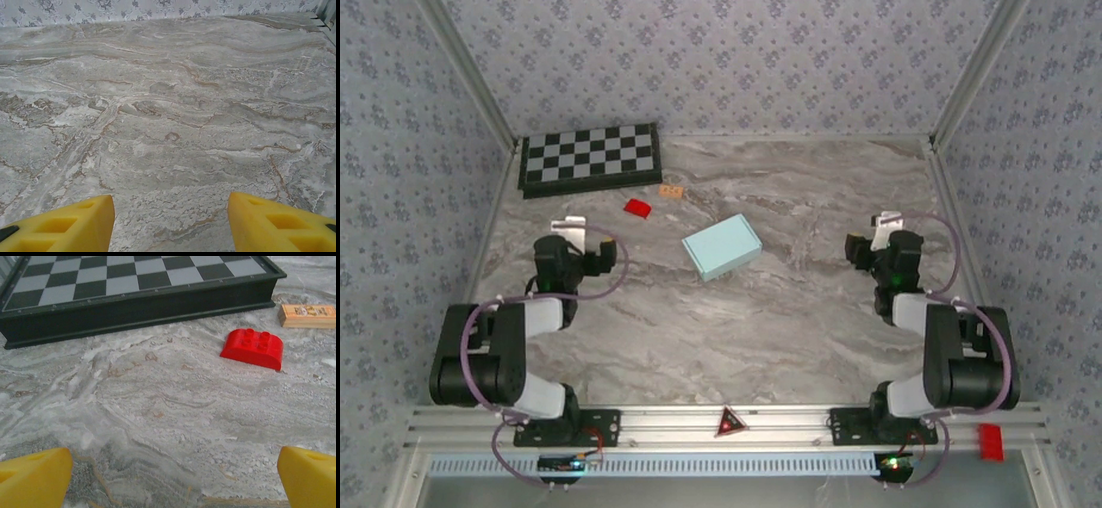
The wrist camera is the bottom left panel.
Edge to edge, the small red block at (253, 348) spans 3.6 cm.
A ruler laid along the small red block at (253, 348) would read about 5.8 cm.
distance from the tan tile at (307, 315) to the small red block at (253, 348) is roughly 9.7 cm
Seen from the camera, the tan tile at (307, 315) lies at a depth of 24.2 cm.
